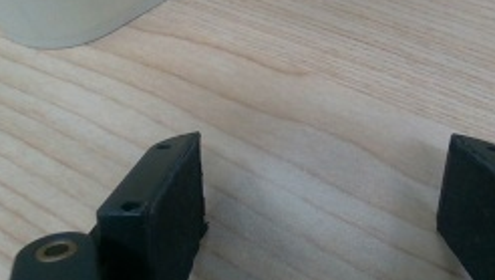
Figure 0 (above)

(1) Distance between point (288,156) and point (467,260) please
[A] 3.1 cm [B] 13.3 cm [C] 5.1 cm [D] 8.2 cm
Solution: C
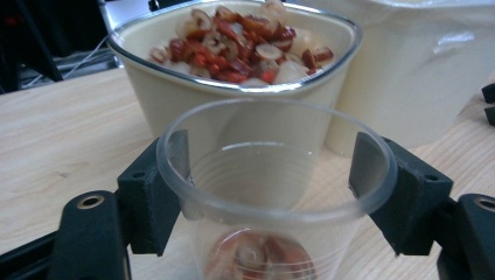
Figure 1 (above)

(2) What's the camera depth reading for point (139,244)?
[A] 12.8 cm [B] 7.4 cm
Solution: B
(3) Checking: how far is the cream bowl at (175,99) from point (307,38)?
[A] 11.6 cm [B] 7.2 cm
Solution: A
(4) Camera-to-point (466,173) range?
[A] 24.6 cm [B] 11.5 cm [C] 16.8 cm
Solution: A
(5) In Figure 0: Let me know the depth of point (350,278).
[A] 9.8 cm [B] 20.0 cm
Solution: A
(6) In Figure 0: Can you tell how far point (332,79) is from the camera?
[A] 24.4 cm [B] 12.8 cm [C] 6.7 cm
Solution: B
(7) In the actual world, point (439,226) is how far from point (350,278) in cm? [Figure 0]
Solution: 2.5 cm
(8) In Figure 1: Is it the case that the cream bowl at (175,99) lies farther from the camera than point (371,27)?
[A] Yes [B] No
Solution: B
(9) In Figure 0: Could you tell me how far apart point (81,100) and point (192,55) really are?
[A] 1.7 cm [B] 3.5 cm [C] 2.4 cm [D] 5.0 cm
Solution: B
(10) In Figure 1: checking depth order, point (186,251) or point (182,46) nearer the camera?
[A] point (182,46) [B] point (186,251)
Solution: A
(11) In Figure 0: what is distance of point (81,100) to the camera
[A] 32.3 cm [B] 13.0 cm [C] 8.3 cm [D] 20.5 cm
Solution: B
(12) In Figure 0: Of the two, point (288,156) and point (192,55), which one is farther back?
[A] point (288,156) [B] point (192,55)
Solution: B
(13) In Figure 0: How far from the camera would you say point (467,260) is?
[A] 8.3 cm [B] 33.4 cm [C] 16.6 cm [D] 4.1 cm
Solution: A
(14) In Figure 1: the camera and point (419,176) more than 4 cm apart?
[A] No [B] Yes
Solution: B
